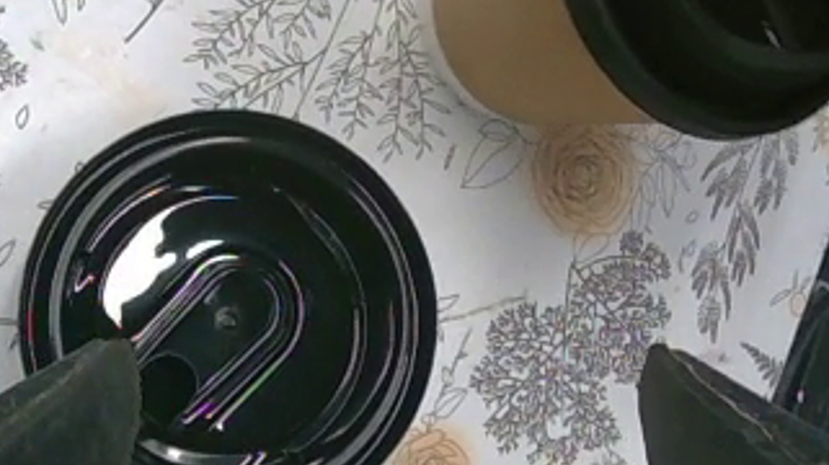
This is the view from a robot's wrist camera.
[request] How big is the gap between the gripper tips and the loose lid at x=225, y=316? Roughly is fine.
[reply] roughly 9 centimetres
